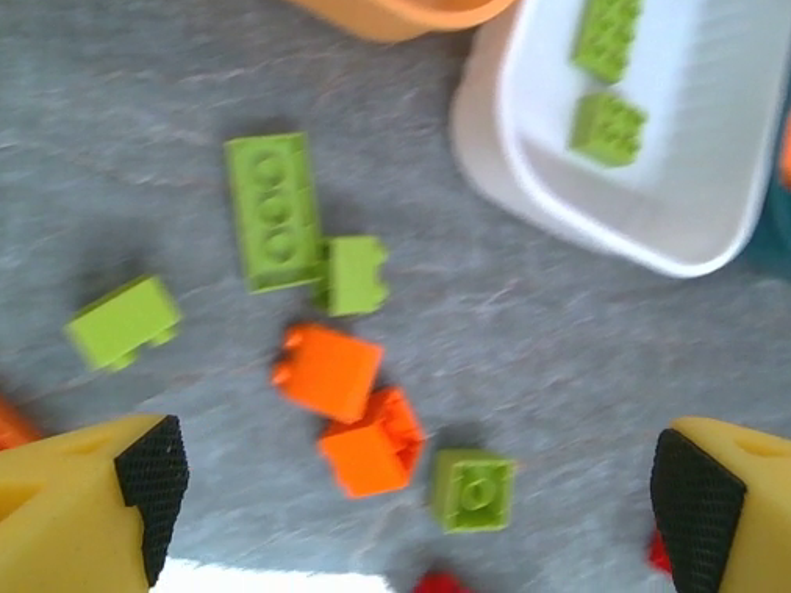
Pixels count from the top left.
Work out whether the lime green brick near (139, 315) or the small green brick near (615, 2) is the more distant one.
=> small green brick
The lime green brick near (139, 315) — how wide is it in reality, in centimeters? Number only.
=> 2.1
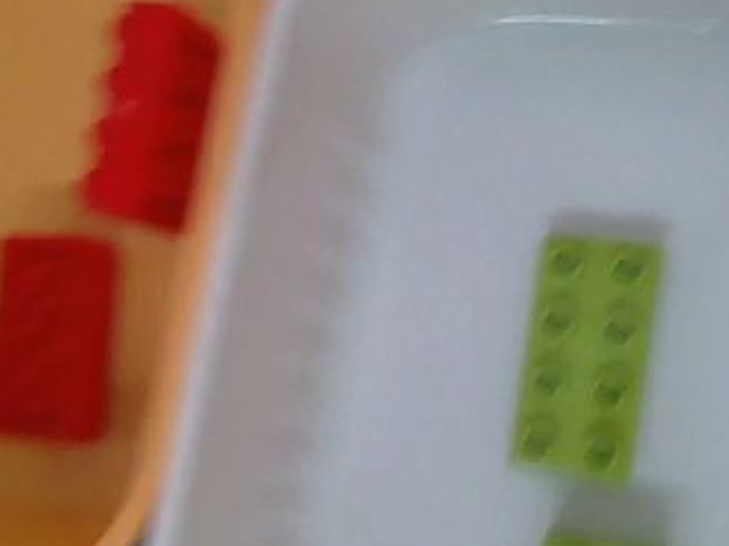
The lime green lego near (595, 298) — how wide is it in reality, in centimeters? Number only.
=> 3.0
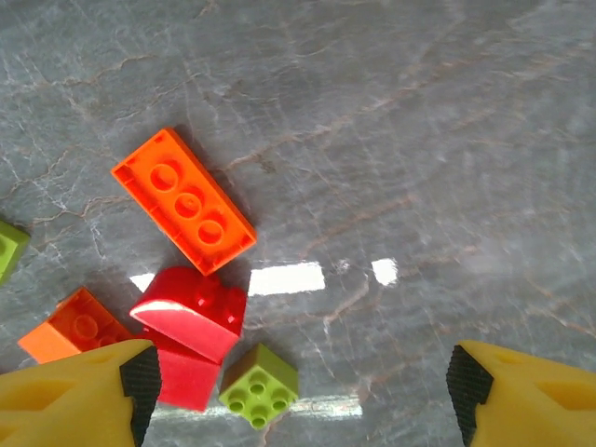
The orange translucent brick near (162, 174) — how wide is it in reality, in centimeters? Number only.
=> 3.3
